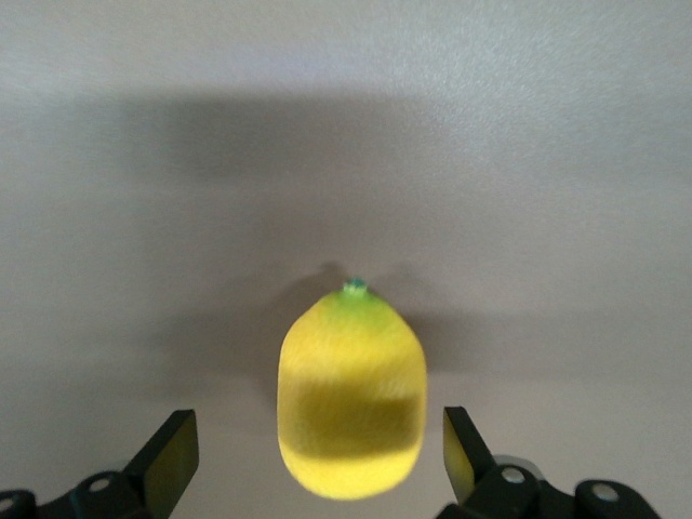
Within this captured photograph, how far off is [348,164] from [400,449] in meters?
0.111

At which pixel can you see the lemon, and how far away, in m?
(351, 400), 0.142 m

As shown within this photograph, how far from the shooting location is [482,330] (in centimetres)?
19.4

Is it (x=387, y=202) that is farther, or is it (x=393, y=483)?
(x=387, y=202)

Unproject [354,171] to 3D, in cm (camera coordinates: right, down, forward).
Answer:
(0.2, -3.7, 17.2)

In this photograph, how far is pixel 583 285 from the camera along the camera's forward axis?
185mm

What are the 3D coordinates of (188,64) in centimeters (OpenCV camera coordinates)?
(-6.2, -7.6, 16.1)

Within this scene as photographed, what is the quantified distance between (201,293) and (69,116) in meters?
0.091

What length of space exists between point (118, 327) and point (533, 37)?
0.719 ft

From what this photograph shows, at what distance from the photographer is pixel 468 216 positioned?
17.6 cm

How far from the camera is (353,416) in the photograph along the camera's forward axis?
0.142 meters

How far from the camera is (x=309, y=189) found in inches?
6.91

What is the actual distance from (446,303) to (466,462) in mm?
82

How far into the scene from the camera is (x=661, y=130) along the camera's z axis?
0.530 feet

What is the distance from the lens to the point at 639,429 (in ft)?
0.688

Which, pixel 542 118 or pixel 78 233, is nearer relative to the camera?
pixel 542 118

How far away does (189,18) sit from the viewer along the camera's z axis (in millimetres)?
155
